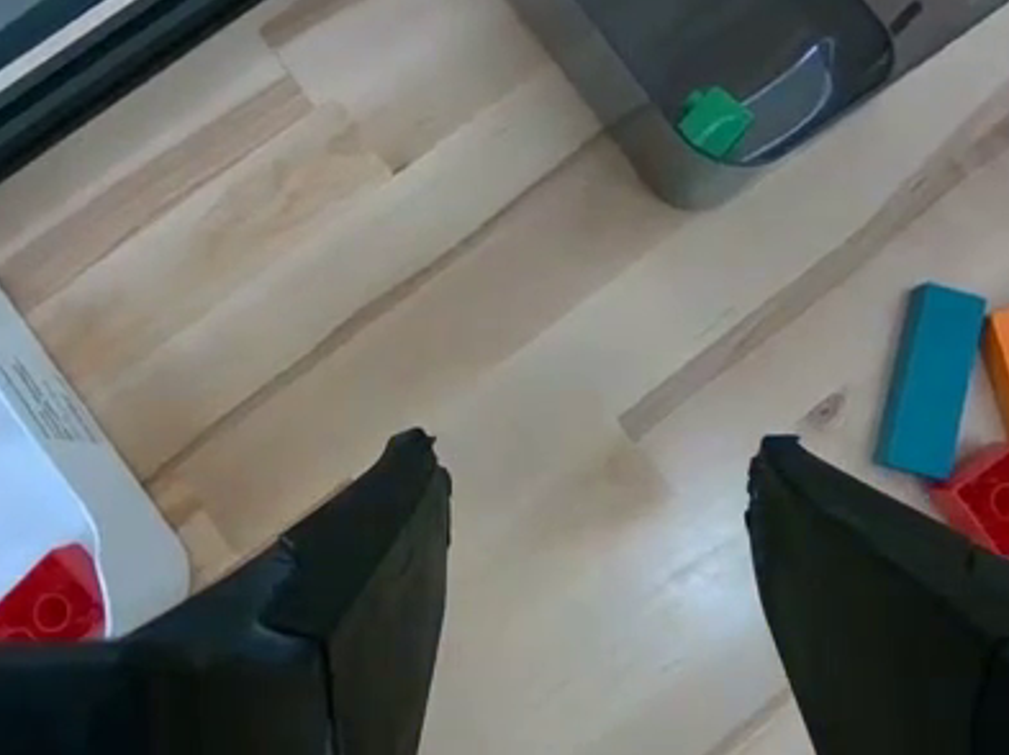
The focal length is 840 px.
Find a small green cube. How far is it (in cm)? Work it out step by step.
Pixel: (715, 119)
Edges: (686, 103), (740, 139)
Size in the image = √((740 − 686)² + (139 − 103)²) = 65 px
Physical size ≈ 2.4 cm
Depth = focal length × physical size / size in the image = 840 × 2.4 / 65 = 31.0 cm
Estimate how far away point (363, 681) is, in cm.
6.7
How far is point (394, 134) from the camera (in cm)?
34.3
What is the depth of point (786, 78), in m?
0.346
